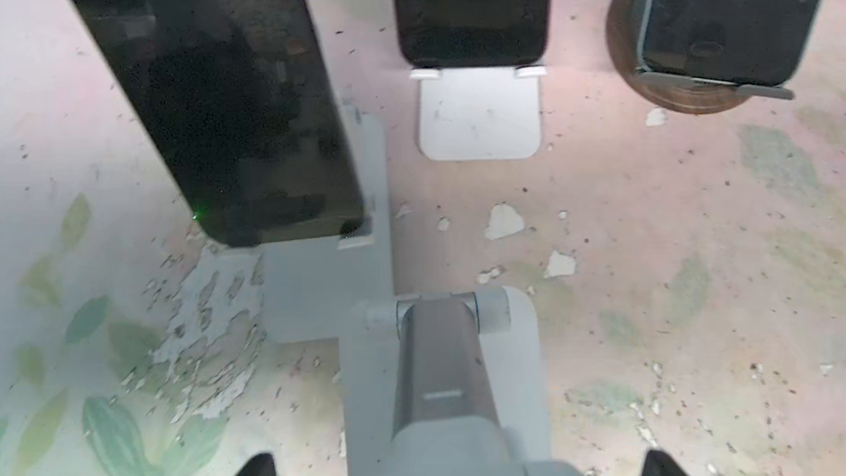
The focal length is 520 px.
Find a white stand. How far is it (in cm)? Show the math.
Position in the image: (476, 103)
Endpoints: (420, 115), (539, 112)
Span in pixels = sqrt((539 - 420)**2 + (115 - 112)**2) = 119 px
Physical span ~ 6.5 cm
Depth = focal length * physical span / span in pixels = 520 * 6.5 / 119 = 28.4 cm
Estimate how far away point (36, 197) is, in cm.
29.4
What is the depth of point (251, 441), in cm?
24.8
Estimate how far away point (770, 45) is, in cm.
23.3
